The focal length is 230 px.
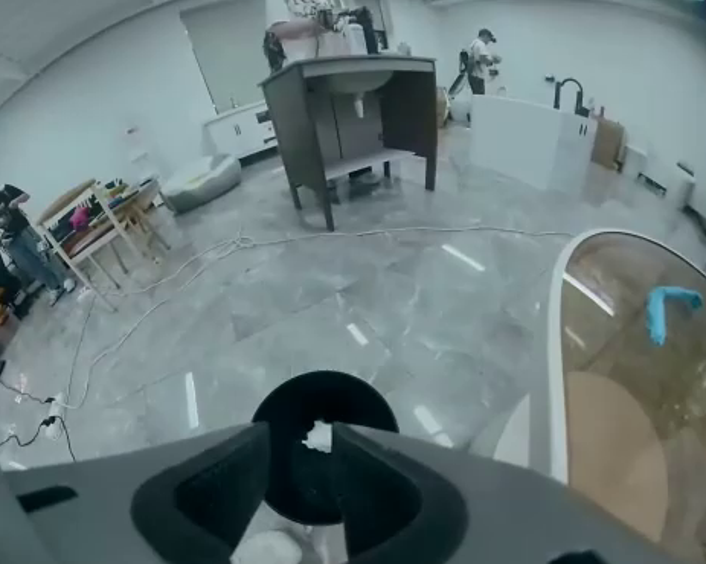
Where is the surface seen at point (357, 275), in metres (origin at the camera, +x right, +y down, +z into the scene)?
(0.018, -0.026, 0.875)

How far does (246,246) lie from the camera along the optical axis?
3.726 ft

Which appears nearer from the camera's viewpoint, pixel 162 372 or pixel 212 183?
pixel 162 372

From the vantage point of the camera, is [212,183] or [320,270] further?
[212,183]

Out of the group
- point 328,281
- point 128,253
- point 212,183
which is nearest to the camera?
point 328,281

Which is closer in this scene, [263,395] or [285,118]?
[263,395]

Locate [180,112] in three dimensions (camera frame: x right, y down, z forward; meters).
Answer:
(-2.048, -2.324, 2.131)

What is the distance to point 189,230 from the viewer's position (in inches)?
57.34

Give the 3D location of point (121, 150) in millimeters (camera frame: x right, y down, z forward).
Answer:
(-2773, -1847, 1827)

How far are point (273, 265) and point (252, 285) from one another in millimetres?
138

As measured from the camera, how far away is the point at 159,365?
607mm

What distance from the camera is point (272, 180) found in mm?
1985

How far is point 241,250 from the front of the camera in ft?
3.632

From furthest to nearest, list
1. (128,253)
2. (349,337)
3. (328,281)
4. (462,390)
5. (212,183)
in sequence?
(212,183), (128,253), (328,281), (349,337), (462,390)

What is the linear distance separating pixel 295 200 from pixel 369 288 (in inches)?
33.67

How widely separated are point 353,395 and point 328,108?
1463mm

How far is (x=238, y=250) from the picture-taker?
1.119 m

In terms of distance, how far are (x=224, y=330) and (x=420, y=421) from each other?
0.680m

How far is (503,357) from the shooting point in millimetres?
587

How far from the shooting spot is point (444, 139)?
2.583 m

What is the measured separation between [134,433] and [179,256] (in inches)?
43.12

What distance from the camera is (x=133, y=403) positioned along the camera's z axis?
0.487 metres

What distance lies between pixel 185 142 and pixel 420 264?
333.9cm
